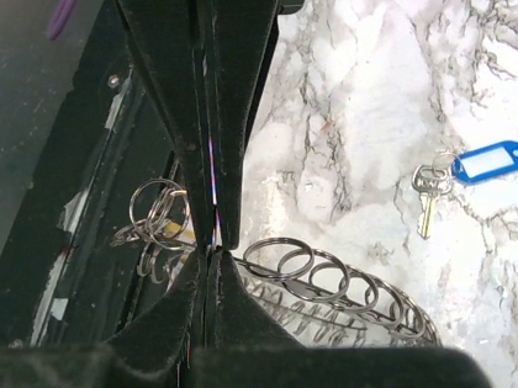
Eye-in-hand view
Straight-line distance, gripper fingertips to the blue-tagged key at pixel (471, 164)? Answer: 243 millimetres
